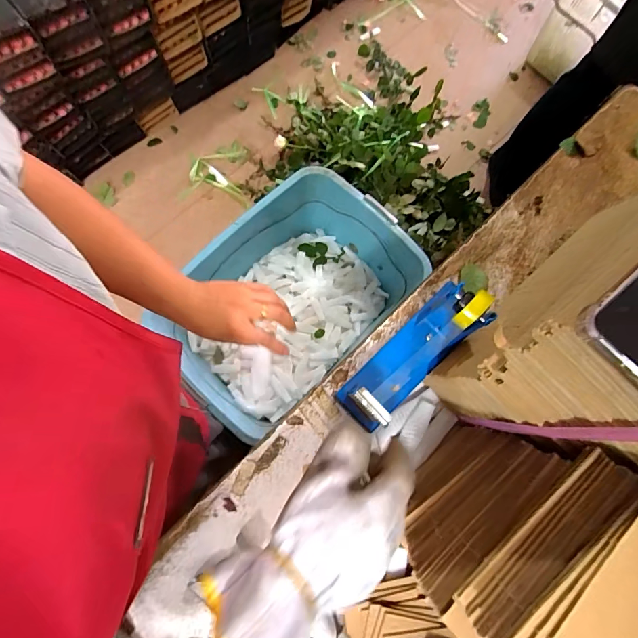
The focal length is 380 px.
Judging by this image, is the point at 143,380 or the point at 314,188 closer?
the point at 143,380

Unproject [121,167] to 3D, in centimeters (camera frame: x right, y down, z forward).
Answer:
(-80.0, -61.3, 154.8)

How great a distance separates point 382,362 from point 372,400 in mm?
105

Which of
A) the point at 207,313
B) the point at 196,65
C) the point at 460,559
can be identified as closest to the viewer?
the point at 460,559

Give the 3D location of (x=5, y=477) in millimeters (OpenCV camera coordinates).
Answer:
(-115, 58, 140)

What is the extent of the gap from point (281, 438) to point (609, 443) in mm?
321

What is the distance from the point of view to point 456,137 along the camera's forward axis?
1591mm

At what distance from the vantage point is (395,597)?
0.389 metres

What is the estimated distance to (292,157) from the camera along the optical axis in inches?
58.48

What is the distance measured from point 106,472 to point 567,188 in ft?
2.085

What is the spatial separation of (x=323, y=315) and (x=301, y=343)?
12.0cm

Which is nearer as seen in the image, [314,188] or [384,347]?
[384,347]

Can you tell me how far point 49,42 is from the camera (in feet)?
3.374

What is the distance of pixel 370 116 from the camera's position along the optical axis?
151.8 centimetres

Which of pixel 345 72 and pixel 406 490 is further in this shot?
pixel 345 72

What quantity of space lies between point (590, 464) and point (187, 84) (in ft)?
5.663

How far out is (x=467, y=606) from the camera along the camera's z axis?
0.240 metres

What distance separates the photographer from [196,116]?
1.554m

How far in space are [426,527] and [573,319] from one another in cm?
21.6

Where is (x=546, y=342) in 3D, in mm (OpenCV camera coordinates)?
(145, 15, 242)

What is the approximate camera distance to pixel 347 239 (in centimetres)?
123.6

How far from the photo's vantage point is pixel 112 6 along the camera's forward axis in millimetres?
1025

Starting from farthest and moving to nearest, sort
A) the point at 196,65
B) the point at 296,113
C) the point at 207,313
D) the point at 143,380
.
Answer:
1. the point at 296,113
2. the point at 196,65
3. the point at 207,313
4. the point at 143,380
